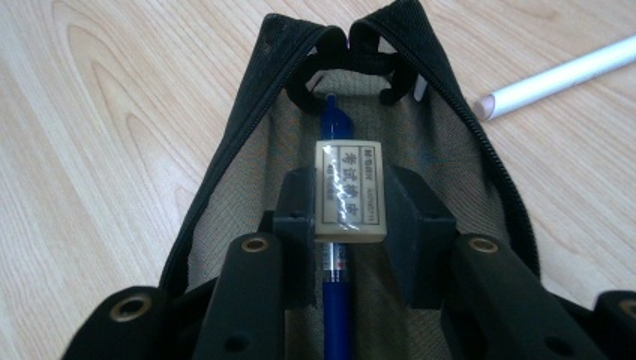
What distance is there between the blue pen at 335,300 and the white plastic tube at 558,77? Give it in cm. Don't use digits.
fifteen centimetres

Find how much deeper the surface at 383,296 is than the small white rectangular eraser at 350,189 in this image. Give it in cm. Don't use digits.
five centimetres

The blue pen at 335,300 — depth? Give it in cm. Don't use digits.
fourteen centimetres

